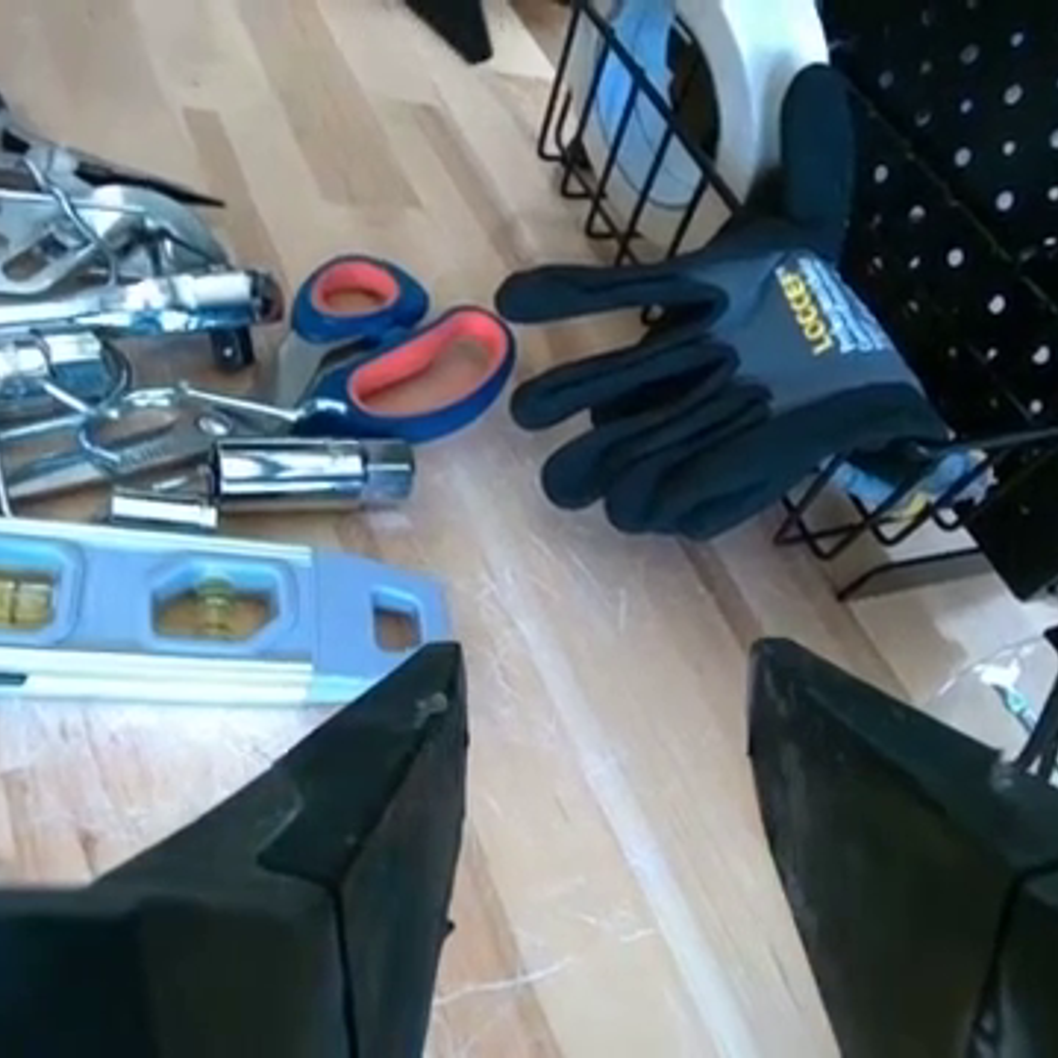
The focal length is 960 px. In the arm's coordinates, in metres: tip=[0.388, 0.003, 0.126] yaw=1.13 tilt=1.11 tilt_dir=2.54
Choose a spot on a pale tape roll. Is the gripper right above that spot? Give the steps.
Pale tape roll: at (747, 63)
Spot straight below the gripper: (372, 1002)
Offset right in the image: about 0.065 m
Offset up in the image: about 0.244 m
Image right, in the arm's axes = (cos(yaw), sin(yaw)) = (cos(1.13), sin(1.13)) = (0.427, 0.904)
Image up, in the arm's axes = (-sin(yaw), cos(yaw)) = (-0.904, 0.427)
Move = offset right * image right + offset up * image up = 0.065 * (0.427, 0.904) + 0.244 * (-0.904, 0.427) = (-0.193, 0.163) m
New position = tip + move = (0.388, 0.003) + (-0.193, 0.163) = (0.195, 0.166) m
Distance to move = sqrt((-0.193)^2 + 0.163^2) = 0.253 m
Lined up (within 0.02 m)? 0.253 >= 0.02, so no
